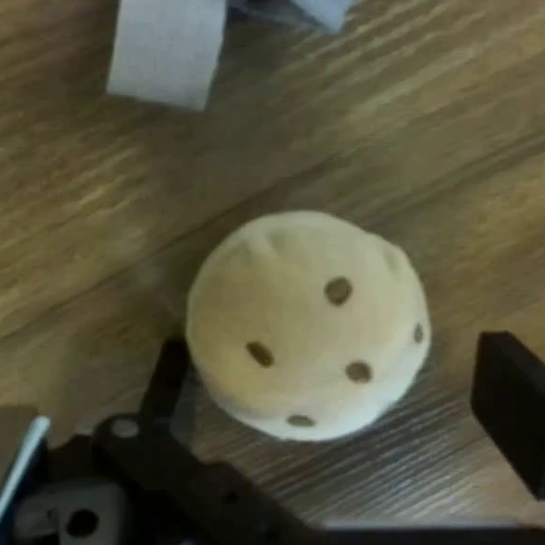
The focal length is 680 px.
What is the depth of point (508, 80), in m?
0.16
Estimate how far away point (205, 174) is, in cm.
14.8
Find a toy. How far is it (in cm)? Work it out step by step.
Location: (306, 326)
Opposite edges: (255, 428), (356, 226)
Apparent span = √((356 − 255)² + (428 − 226)²) = 226 px
True span ≈ 4.6 cm
Depth = focal length × true span / apparent span = 680 × 4.6 / 226 = 13.8 cm
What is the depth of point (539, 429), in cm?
13.1
